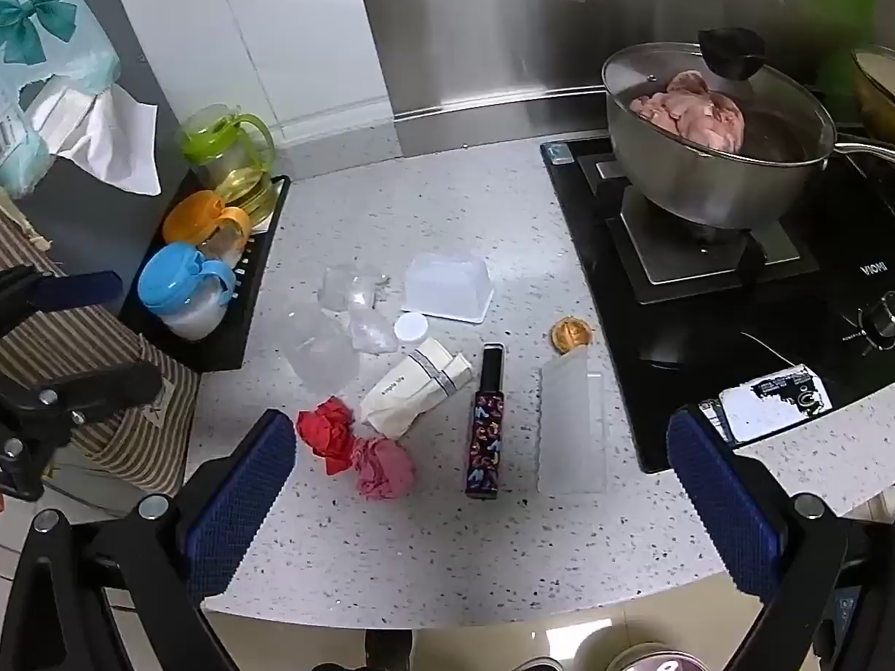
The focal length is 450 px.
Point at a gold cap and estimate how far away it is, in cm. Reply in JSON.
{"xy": [571, 335], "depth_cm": 37.5}
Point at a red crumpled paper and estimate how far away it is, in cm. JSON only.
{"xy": [327, 433], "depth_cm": 31.5}
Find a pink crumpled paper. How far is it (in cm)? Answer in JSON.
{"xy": [382, 468], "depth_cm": 29.7}
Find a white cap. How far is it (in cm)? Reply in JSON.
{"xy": [411, 327], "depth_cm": 40.2}
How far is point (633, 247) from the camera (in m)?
0.425
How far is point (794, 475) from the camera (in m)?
0.275
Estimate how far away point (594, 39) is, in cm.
48.6
